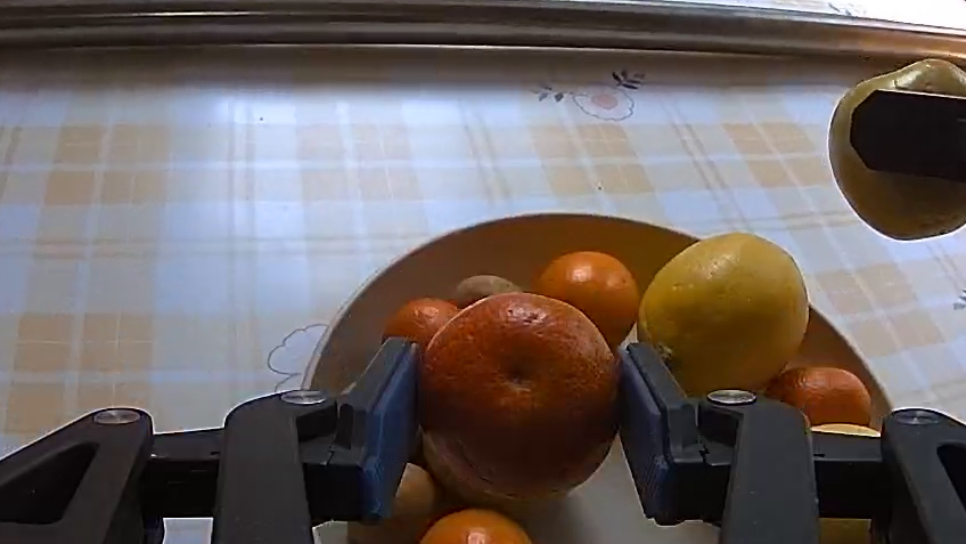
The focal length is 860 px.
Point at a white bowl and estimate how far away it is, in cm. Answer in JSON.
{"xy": [403, 286], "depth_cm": 27.1}
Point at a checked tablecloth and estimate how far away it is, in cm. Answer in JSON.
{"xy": [17, 185], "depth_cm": 29.8}
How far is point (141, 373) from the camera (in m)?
0.250
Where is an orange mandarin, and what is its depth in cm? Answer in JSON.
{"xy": [516, 396], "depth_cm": 12.5}
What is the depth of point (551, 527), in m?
0.236
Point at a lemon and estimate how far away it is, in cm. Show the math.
Pixel: (721, 311)
Endpoints: (677, 254), (782, 373)
Span in the image = √((782 − 677)² + (373 − 254)²) = 159 px
Real span ≈ 5.1 cm
Distance from the camera = focal length × real span ÷ span in the image = 860 × 5.1 ÷ 159 = 27.6 cm
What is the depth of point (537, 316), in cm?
13.3
